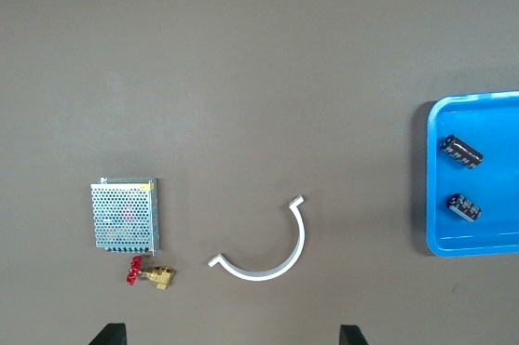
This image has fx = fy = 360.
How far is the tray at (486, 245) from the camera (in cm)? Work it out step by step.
Real size ≈ 26.3 cm
Edges: (487, 93), (487, 254)
Apparent size = 254 - 93 = 161 px
Depth = focal length * real size / apparent size = 360 * 26.3 / 161 = 58.8 cm
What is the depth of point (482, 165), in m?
0.605
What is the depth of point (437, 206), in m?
0.618
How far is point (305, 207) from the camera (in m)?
0.627
